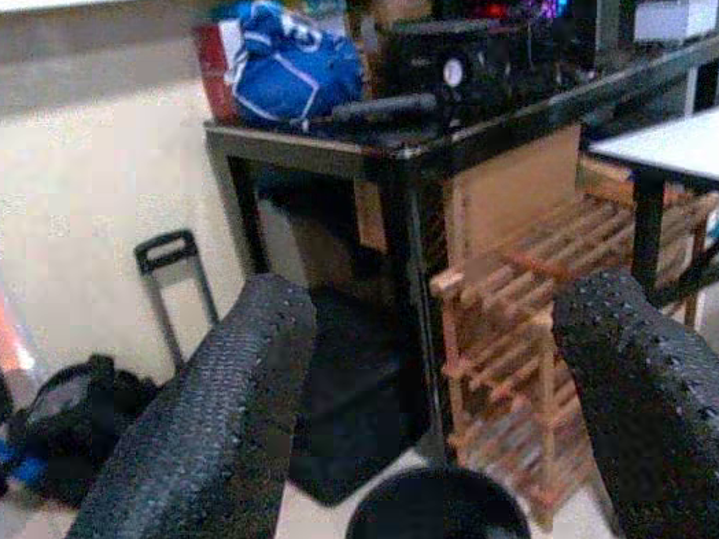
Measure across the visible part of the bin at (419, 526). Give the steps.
Real span ≈ 24.9 cm
Edge pixels: (347, 526), (528, 526)
Span in the image = 528 - 347 = 181 px
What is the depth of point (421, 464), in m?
1.086
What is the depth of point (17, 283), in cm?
113.3
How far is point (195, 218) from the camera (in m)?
1.311
